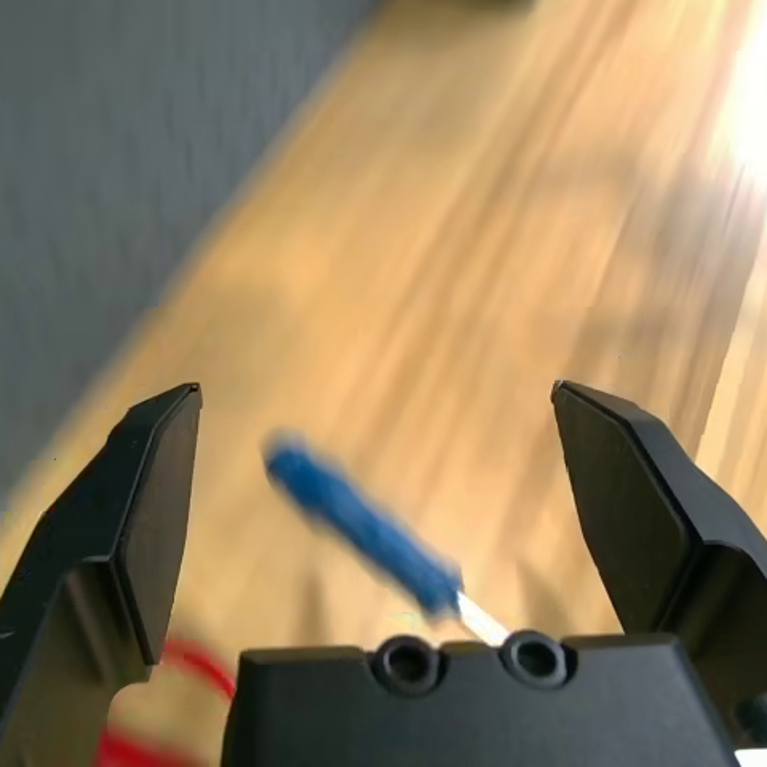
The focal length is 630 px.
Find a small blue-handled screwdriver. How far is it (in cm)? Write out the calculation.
Position in the image: (315, 483)
Opposite edges: (371, 559), (401, 524)
Size in the image = √((401 - 371)² + (559 - 524)²) = 46 px
Real size ≈ 1.6 cm
Distance from the camera = focal length · real size / size in the image = 630 · 1.6 / 46 = 21.9 cm
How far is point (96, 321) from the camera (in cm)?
25.1
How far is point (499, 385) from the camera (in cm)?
26.0
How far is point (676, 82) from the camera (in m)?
0.330
